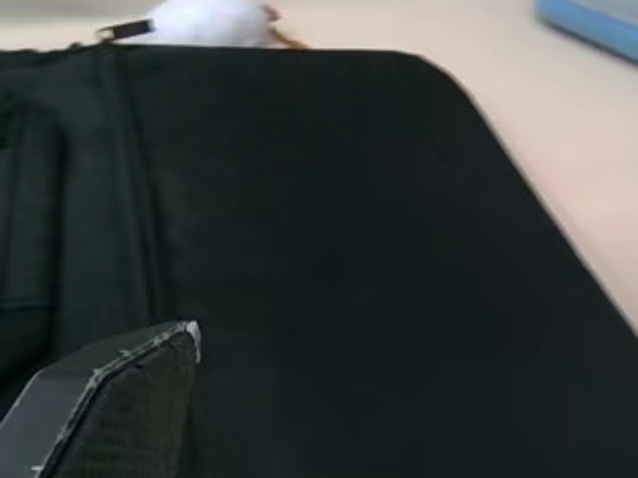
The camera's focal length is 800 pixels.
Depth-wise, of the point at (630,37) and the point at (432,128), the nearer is the point at (432,128).
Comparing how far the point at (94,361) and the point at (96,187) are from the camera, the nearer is the point at (94,361).
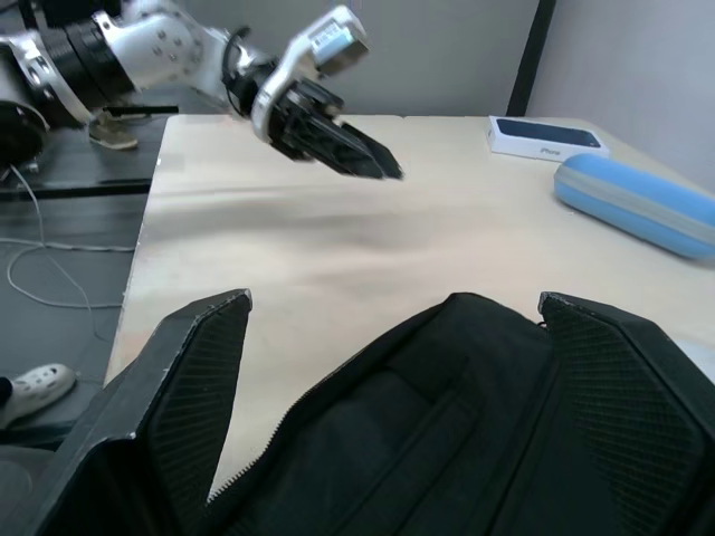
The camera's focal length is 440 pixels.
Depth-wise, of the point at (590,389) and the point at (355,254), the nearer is the point at (590,389).
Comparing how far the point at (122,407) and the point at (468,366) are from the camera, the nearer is the point at (122,407).
